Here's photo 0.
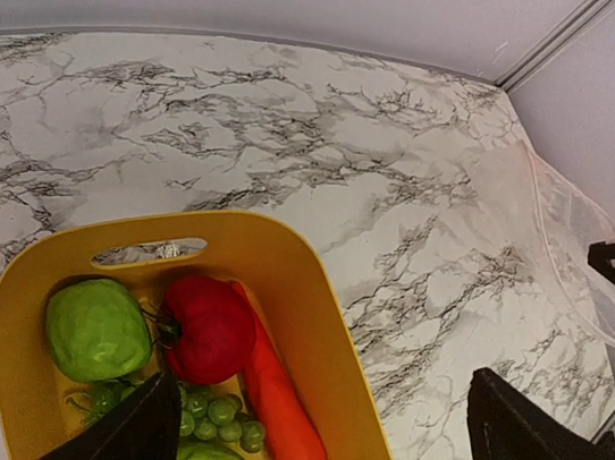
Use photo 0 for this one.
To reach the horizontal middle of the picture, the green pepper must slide right.
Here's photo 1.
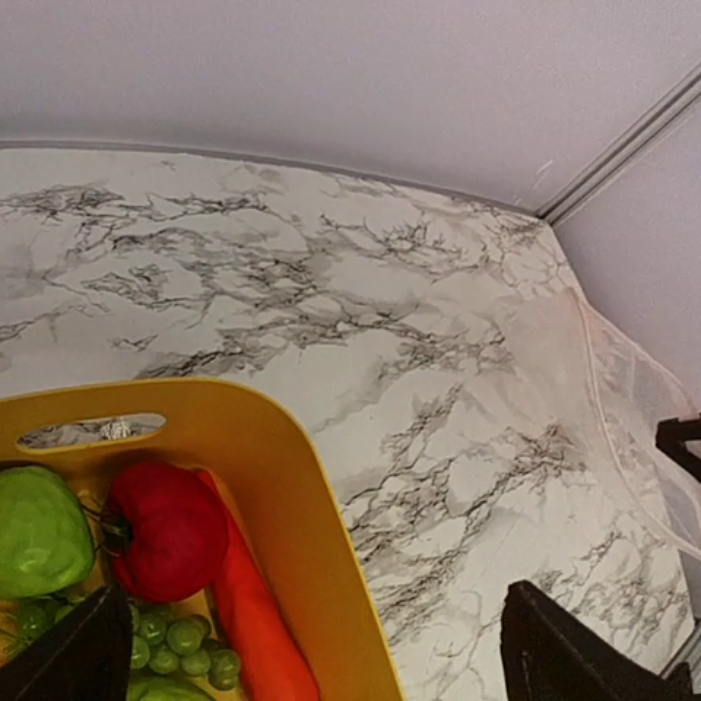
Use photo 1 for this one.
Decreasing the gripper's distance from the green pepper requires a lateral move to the left.
